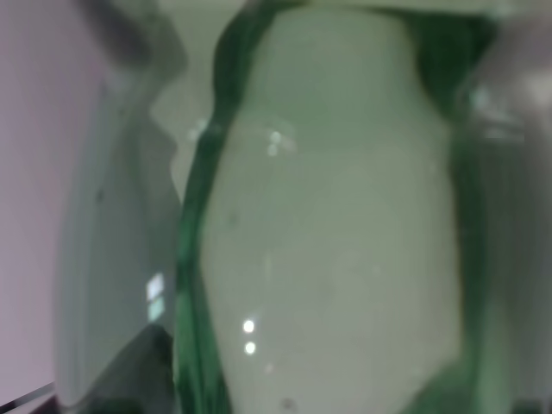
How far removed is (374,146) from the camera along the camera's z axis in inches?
9.79

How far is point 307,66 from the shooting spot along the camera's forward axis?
0.246 meters

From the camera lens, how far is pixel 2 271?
0.818 feet

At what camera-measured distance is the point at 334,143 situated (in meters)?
0.250

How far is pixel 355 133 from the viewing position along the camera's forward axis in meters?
0.249

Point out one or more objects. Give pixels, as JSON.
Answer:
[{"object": "bottle", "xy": [328, 225]}]

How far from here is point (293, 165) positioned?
0.821 ft
